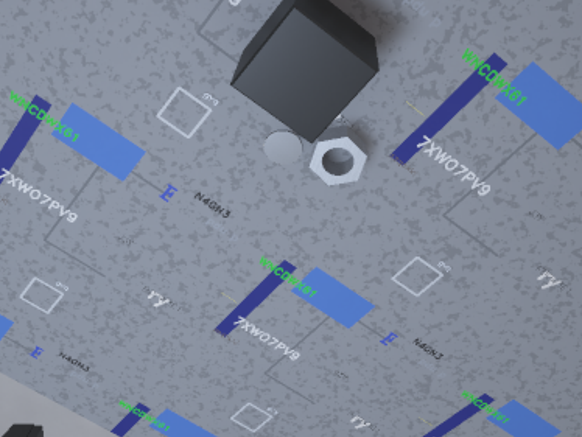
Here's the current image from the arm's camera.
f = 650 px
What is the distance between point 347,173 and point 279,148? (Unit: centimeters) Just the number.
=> 4.8
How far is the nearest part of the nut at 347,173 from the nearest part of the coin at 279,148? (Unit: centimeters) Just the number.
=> 0.6
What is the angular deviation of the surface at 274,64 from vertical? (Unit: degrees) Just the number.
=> 90
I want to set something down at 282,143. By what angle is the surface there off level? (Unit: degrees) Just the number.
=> 0
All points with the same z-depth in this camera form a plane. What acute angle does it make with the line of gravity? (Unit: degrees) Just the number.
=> 55
